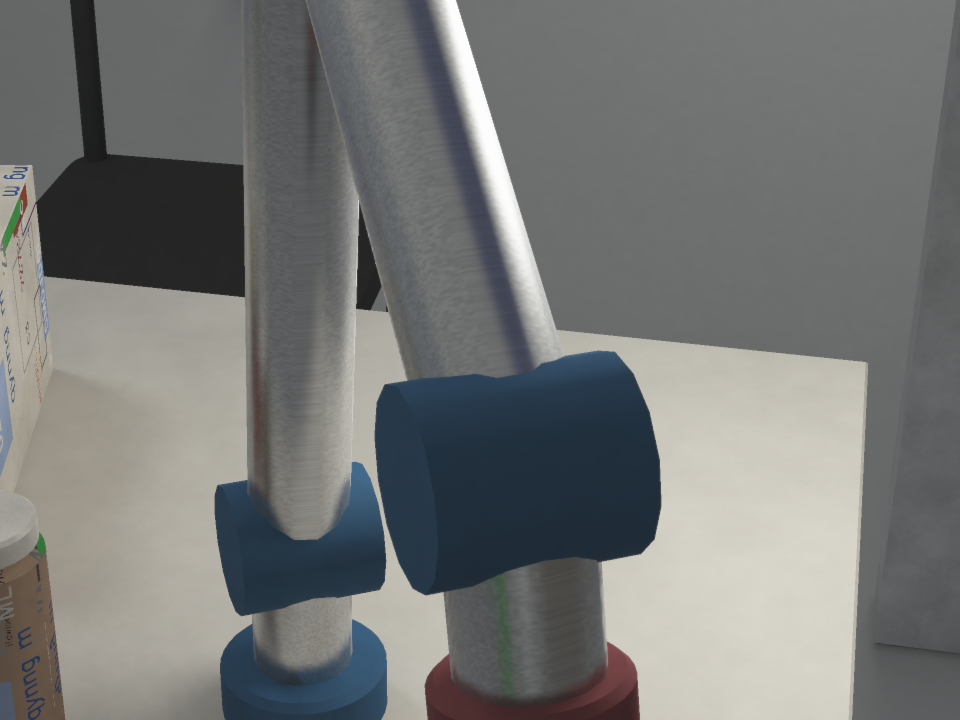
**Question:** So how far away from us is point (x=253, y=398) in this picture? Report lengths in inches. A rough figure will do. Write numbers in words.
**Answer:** Thirty-six inches.

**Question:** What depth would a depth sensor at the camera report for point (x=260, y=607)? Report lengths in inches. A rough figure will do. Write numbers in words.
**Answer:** Thirty-eight inches.

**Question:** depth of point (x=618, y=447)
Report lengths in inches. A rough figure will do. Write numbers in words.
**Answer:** Twenty-three inches.

